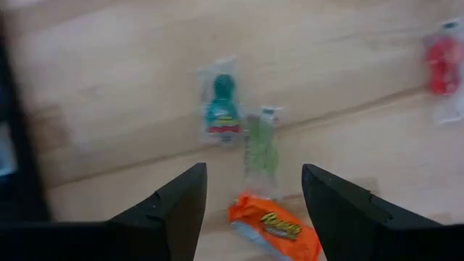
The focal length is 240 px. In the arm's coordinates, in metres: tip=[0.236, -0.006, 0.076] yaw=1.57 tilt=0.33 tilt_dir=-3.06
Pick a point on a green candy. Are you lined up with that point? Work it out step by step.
Green candy: pixel (262, 148)
Going straight down, the gripper lands at: (249, 153)
Error right in the image ≈ 0.011 m
Error up in the image ≈ 0.005 m
Image right, in the arm's axes = (cos(yaw), sin(yaw)) = (cos(1.57), sin(1.57)) = (0.001, 1.000)
Image up, in the arm's axes = (-sin(yaw), cos(yaw)) = (-1.000, 0.001)
Move = error right × image right + error up × image up = 0.011 × (0.001, 1.000) + 0.005 × (-1.000, 0.001) = (-0.005, 0.011) m
New position = tip + move = (0.236, -0.006) + (-0.005, 0.011) = (0.231, 0.005) m
Distance to move = √((-0.005)² + 0.011²) = 0.012 m
Lined up (within 0.02 m)? 0.012 < 0.02, so yes
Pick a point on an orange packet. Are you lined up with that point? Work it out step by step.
Orange packet: pixel (274, 228)
Going straight down, the gripper lands at: (249, 153)
Error right in the image ≈ 0.019 m
Error up in the image ≈ -0.057 m
Image right, in the arm's axes = (cos(yaw), sin(yaw)) = (cos(1.57), sin(1.57)) = (0.001, 1.000)
Image up, in the arm's axes = (-sin(yaw), cos(yaw)) = (-1.000, 0.001)
Move = error right × image right + error up × image up = 0.019 × (0.001, 1.000) + (-0.057) × (-1.000, 0.001) = (0.057, 0.019) m
New position = tip + move = (0.236, -0.006) + (0.057, 0.019) = (0.293, 0.013) m
Distance to move = √(0.057² + 0.019²) = 0.060 m
Lined up (within 0.02 m)? 0.060 ≥ 0.02, so no
